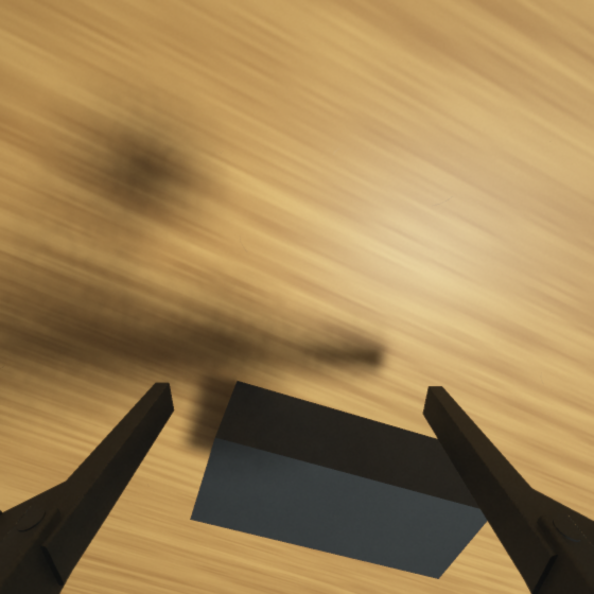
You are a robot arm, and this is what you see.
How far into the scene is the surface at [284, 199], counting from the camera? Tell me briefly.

Close to 11.5 cm.

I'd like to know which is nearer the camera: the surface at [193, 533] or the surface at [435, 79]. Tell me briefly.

The surface at [435, 79], by the look of it.

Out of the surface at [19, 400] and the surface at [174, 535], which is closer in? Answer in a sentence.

That's the surface at [19, 400].

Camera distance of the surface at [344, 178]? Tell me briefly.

Maybe 11.2 cm.

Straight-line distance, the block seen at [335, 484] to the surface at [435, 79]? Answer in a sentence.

They're about 17.4 cm apart.

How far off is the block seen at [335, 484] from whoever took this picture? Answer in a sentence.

Its depth is about 11.4 cm.

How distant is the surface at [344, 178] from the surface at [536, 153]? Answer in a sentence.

I get 8.1 cm.

